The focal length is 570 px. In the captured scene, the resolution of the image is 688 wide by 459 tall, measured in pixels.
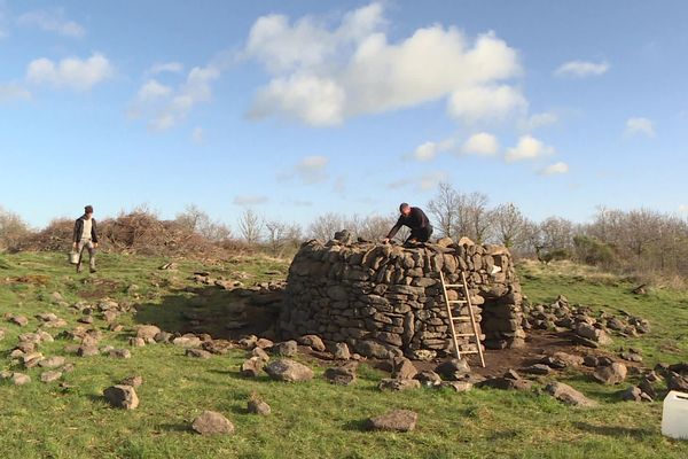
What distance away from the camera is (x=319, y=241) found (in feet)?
43.9

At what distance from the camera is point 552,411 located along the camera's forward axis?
7.16 metres

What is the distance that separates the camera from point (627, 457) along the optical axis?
5.40 meters

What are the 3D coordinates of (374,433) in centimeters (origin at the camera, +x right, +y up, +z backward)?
(32, -214, -600)

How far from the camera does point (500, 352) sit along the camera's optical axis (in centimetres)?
1140

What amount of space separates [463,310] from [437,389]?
12.1 ft

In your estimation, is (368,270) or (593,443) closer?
(593,443)

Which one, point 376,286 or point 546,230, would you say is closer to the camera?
point 376,286

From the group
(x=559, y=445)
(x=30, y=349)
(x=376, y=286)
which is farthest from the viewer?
(x=376, y=286)

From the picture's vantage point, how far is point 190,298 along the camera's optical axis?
14.8 meters

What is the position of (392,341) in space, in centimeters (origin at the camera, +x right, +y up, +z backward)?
(92, -212, -1080)

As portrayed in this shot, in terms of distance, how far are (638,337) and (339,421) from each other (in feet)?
31.8

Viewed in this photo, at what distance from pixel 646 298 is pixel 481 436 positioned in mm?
17017

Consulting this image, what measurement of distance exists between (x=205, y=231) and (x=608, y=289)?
33.5 m

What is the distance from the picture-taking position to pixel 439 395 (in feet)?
25.0

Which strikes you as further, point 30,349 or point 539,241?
point 539,241

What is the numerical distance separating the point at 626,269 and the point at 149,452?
31.8m

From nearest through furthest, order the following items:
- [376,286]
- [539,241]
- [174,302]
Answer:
[376,286] → [174,302] → [539,241]

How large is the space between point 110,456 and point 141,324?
24.8 ft

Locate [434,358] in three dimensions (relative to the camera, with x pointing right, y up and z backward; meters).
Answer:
(1.70, -2.44, -10.77)

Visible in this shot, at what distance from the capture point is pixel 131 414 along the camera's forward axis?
6.29m

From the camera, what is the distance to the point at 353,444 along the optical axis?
5.70m

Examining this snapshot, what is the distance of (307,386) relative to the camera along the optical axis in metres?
7.83
